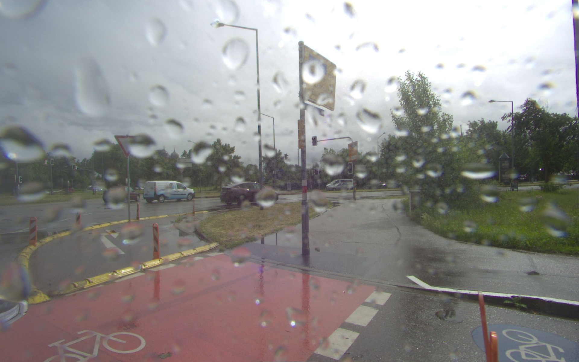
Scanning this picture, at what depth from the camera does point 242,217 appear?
13.1 m

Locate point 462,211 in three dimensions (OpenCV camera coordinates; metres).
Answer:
(6.63, 0.90, 11.39)

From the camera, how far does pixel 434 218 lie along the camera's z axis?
9.25 metres

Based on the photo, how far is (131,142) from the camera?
10217 mm

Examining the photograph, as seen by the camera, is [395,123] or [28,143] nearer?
[395,123]

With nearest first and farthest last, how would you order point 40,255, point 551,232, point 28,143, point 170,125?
point 551,232
point 40,255
point 170,125
point 28,143

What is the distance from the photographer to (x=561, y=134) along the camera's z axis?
104 feet

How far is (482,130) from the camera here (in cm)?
6059

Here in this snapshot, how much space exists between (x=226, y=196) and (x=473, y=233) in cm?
1643

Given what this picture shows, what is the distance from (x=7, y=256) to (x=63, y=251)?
45.1 inches

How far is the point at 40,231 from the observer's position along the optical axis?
25.4ft

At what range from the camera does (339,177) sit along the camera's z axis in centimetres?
6134

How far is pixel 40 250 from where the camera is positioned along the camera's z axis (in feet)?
24.8

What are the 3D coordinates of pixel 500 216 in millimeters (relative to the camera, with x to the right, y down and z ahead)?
(6871, 933, 9664)

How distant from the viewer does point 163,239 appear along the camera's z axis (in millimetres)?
5986

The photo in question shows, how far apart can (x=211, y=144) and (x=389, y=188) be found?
1361 inches

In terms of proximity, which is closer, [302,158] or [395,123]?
[302,158]

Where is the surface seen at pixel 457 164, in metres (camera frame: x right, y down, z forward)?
(7.08, -0.91, 12.50)

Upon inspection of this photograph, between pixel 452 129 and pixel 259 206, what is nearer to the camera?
pixel 452 129

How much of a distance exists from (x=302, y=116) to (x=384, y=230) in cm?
460

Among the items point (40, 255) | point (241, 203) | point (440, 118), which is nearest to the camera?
point (40, 255)

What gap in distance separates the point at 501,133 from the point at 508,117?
2875 centimetres

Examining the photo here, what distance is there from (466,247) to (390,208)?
30.9 feet
